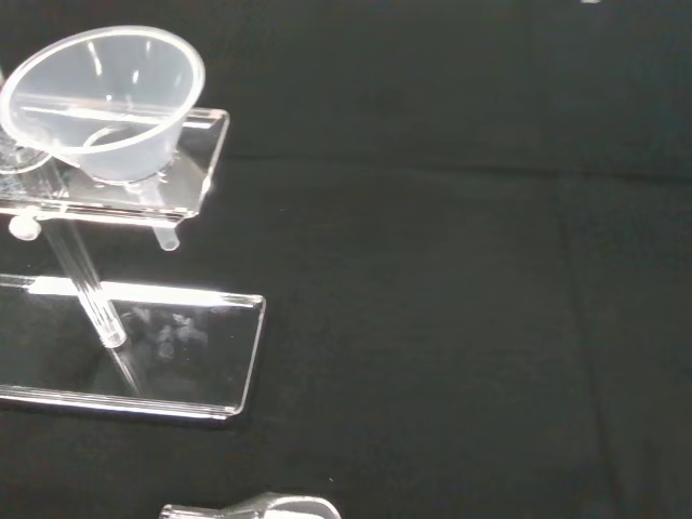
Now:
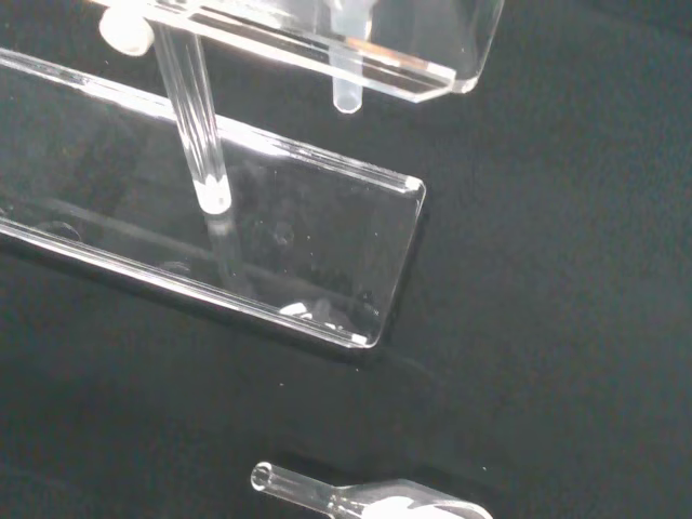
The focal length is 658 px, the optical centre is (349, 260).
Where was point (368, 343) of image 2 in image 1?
[235, 410]
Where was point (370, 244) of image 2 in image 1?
[230, 345]
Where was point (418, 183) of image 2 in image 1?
[260, 298]
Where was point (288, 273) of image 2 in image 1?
[173, 376]
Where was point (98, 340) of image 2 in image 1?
[38, 451]
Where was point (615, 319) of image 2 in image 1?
[408, 358]
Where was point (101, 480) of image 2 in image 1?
out of view
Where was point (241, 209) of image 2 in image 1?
[134, 340]
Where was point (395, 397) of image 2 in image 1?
[260, 444]
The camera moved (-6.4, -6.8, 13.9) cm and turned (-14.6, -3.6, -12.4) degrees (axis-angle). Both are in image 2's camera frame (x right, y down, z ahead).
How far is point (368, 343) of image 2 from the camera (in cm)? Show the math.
In image 1: (235, 410)
Lens distortion: small
Without the rotation = (235, 410) rotated by (14.6, 3.6, 12.4) degrees = (268, 218)
Shift in y = 218 - 343 = -125 px
Pixels from centre = 218 - 260 = -42 px
Depth = (focal length * move down - pixels from centre * move ahead) / shift = (658 * (-6.8) - (-42) * 13.9) / (-125) = (-4474.4 - (-583.8)) / (-125) = -3890.6 / (-125) = 31.1 cm
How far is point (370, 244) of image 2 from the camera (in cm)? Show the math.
In image 1: (230, 345)
Lens distortion: small
Without the rotation = (230, 345) rotated by (14.6, 3.6, 12.4) degrees = (275, 155)
Shift in x = 275 - 370 = -95 px
Pixels from centre = 275 - 349 = -74 px
Depth = (focal length * move right - pixels from centre * move ahead) / shift = (658 * (-6.4) - (-74) * 13.9) / (-95) = (-4211.2 - (-1028.6)) / (-95) = -3182.6 / (-95) = 33.5 cm
